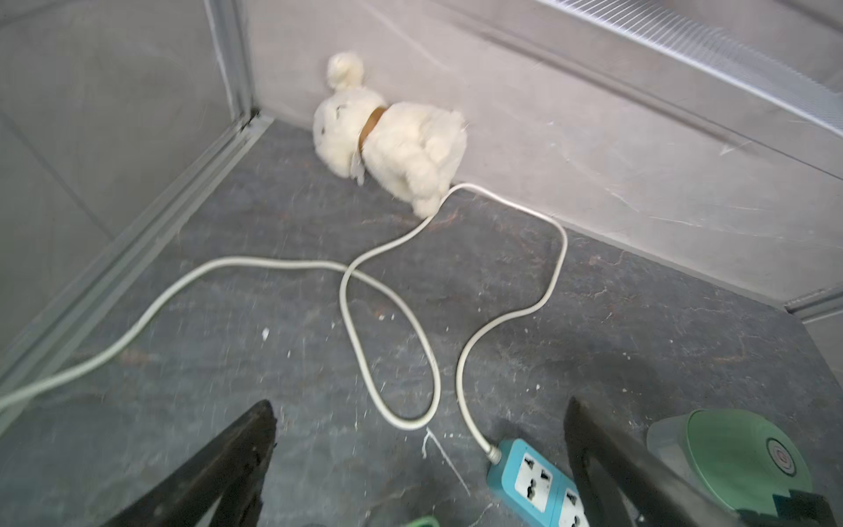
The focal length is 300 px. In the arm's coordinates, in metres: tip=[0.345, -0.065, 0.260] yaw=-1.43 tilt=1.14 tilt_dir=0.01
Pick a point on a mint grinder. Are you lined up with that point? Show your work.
Mint grinder: at (748, 460)
Going straight down, the gripper lands at: (350, 467)
Error right in the image ≈ 0.366 m
Error up in the image ≈ 0.004 m
Image right, in the arm's axes = (cos(yaw), sin(yaw)) = (cos(-1.43), sin(-1.43)) = (0.140, -0.990)
Image up, in the arm's axes = (-sin(yaw), cos(yaw)) = (0.990, 0.140)
Move = error right × image right + error up × image up = 0.366 × (0.140, -0.990) + 0.004 × (0.990, 0.140) = (0.055, -0.362) m
Target = tip + move = (0.345, -0.065) + (0.055, -0.362) = (0.400, -0.427) m
Distance to move = √(0.055² + (-0.362)²) = 0.366 m
Lined up (within 0.02 m)? 0.366 ≥ 0.02, so no
